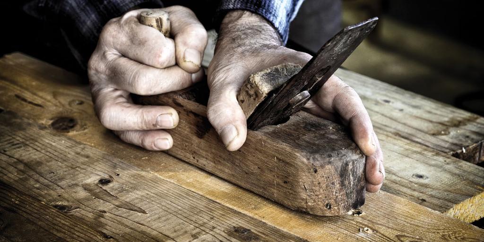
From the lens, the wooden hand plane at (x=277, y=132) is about 62 centimeters away.
